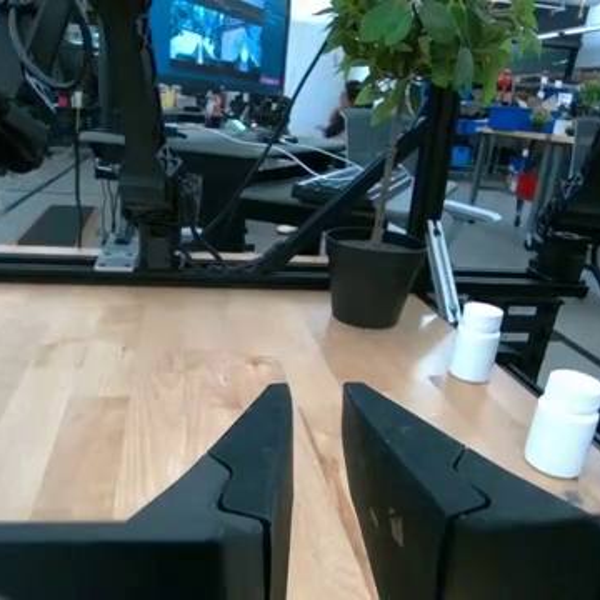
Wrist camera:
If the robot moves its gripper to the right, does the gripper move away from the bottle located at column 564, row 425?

No

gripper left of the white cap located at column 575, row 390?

Yes

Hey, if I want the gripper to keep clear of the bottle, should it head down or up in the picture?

Up

